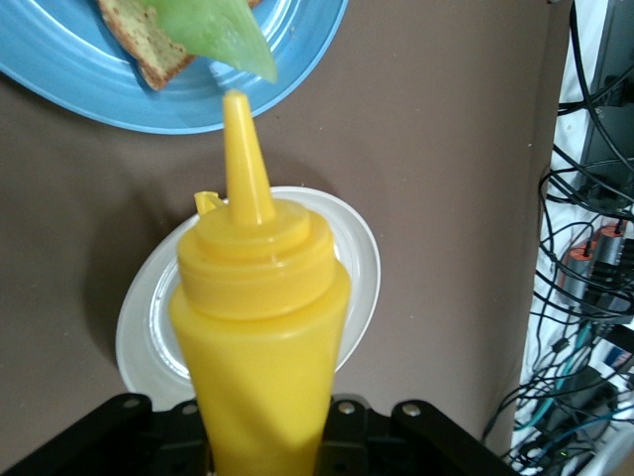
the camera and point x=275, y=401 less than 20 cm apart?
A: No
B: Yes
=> B
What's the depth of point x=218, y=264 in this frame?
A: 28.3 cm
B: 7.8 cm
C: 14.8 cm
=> B
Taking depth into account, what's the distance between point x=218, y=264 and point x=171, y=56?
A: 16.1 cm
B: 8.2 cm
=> A
